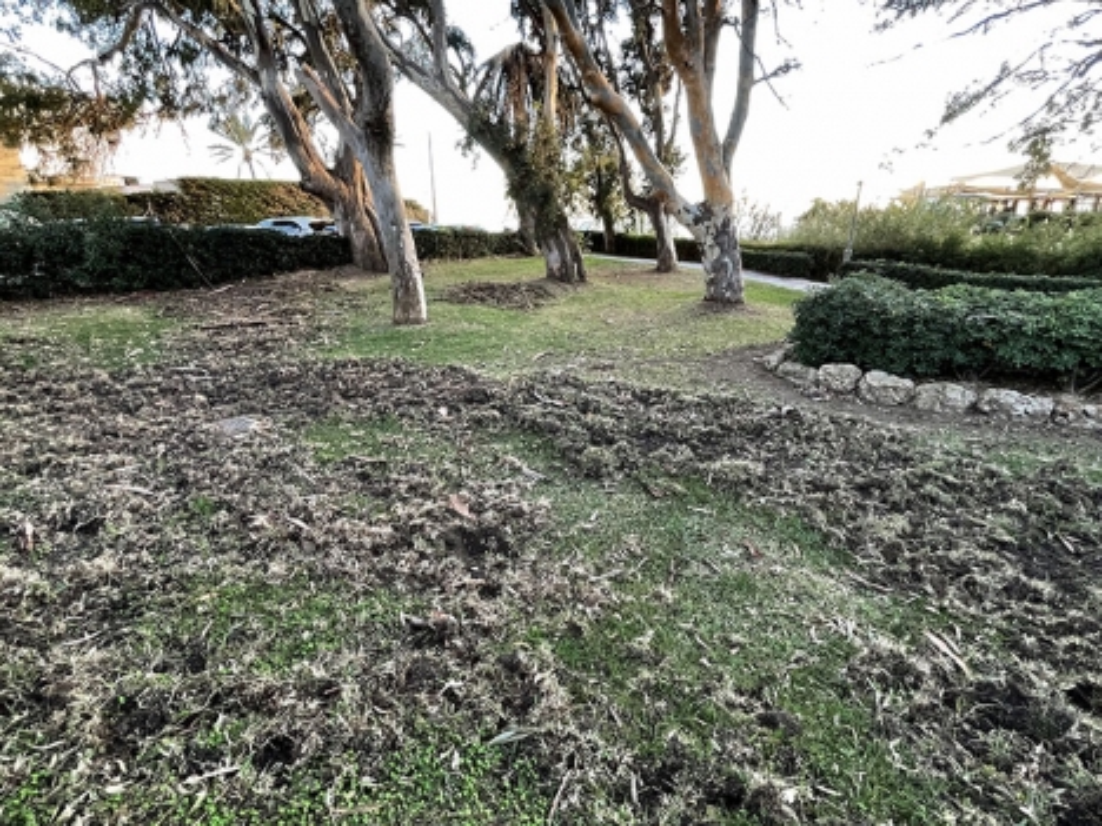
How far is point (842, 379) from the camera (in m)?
4.953
